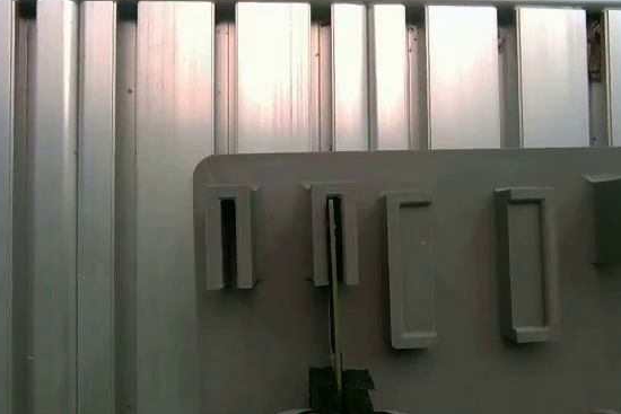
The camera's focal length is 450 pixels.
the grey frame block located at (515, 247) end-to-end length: 0.058 m
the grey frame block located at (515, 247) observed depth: 0.171 m
